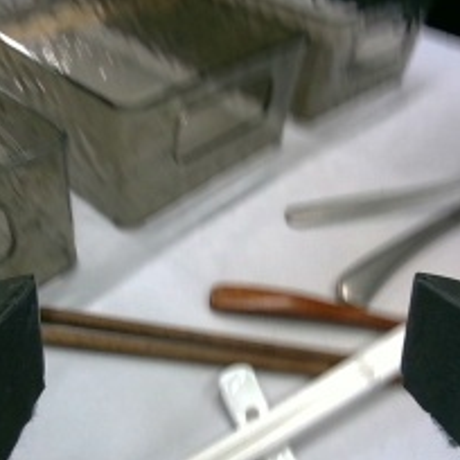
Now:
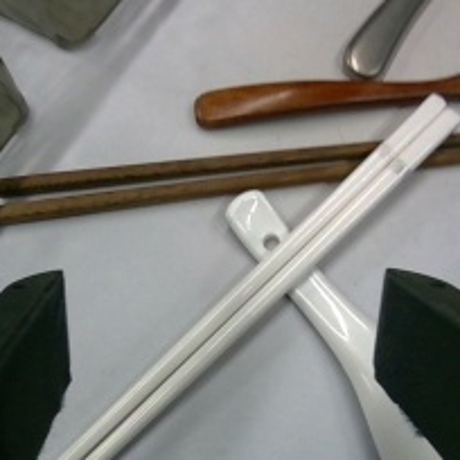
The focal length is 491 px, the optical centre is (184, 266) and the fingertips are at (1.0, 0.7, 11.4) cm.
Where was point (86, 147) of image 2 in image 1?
[114, 302]
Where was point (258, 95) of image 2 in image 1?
[263, 296]
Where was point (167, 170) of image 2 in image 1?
[177, 334]
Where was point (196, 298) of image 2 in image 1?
[174, 448]
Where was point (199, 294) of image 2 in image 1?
[178, 445]
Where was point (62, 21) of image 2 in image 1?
[122, 207]
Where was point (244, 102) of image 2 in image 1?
[251, 298]
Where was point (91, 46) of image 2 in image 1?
[138, 230]
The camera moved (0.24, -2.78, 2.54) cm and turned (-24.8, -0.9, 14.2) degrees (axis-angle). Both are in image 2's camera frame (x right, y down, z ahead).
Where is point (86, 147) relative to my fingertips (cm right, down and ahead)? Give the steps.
In image 1: (114, 302)
Lens distortion: small
With the camera's turn undone = (114, 302) rotated by (24.8, 0.9, -14.2) degrees = (102, 101)
Disparity in y = 101 - 147 = -46 px
Pixels from centre = 101 - 266 = -165 px
Depth = (focal length × move down - pixels from centre × move ahead) / disparity = (491 × (-2.78) - (-165) × 2.54) / (-46) = (-1364.98 - (-419.1)) / (-46) = -945.88 / (-46) = 20.6 cm
Right of the camera = (x - centre x) × depth / focal length = (86 - 184) × 20.6 / 491 = -4.1 cm
Down from the camera = (y - centre y) × depth / focal length = (147 - 266) × 20.6 / 491 = -5.0 cm
Offset = (right, down, depth) - fingertips = (-4.1, -5.0, 20.6) - (1.0, 0.7, 11.4) = (-5.1, -5.7, 9.2) cm
Between the fingers? no
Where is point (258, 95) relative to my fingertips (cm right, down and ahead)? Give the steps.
In image 1: (263, 296)
Lens distortion: small
With the camera's turn undone = (263, 296) rotated by (24.8, 0.9, -14.2) degrees = (255, 53)
Disparity in y = 53 - 95 = -42 px
Pixels from centre = 53 - 266 = -213 px
Depth = (focal length × move down - pixels from centre × move ahead) / disparity = (491 × (-2.78) - (-213) × 2.54) / (-42) = (-1364.98 - (-541.02)) / (-42) = -823.96 / (-42) = 19.6 cm
Right of the camera = (x - centre x) × depth / focal length = (258 - 184) × 19.6 / 491 = 3.0 cm
Down from the camera = (y - centre y) × depth / focal length = (95 - 266) × 19.6 / 491 = -6.8 cm
Offset = (right, down, depth) - fingertips = (3.0, -6.8, 19.6) - (1.0, 0.7, 11.4) = (2.0, -7.5, 8.2) cm
Between the fingers? no
